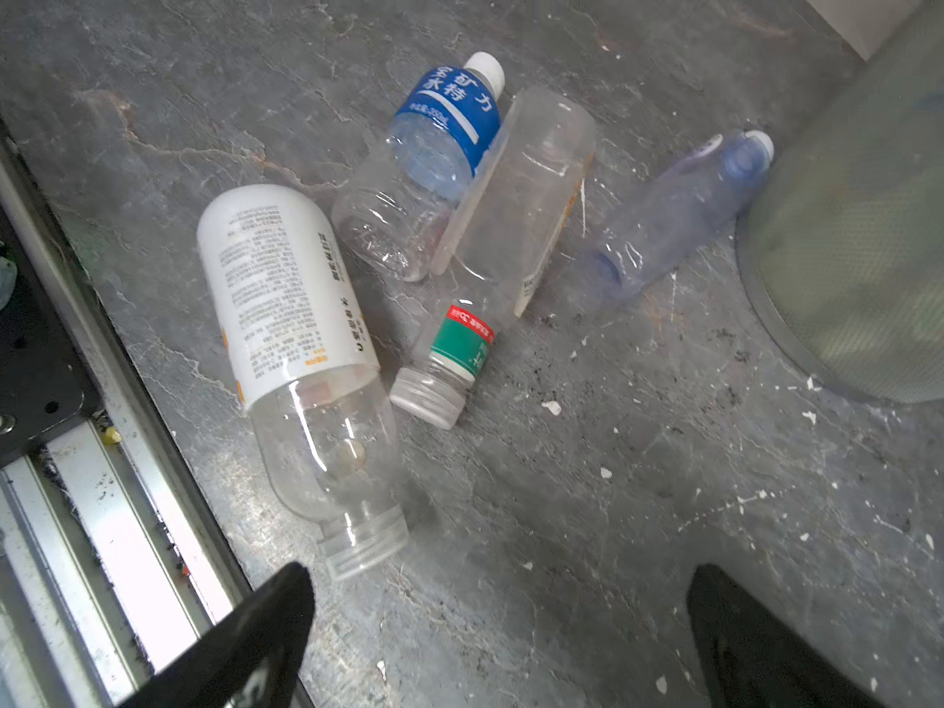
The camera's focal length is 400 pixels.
**Question:** State the distance between the gripper fingertips and the blue-labelled bottle at (x=435, y=141).
**Answer:** The gap is 22.2cm.

**Question:** Along the hand's own axes, what displacement gets it to the white printed label at (x=282, y=288)?
**Answer:** 10.2cm to the left, 2.9cm up and 11.9cm forward to get there.

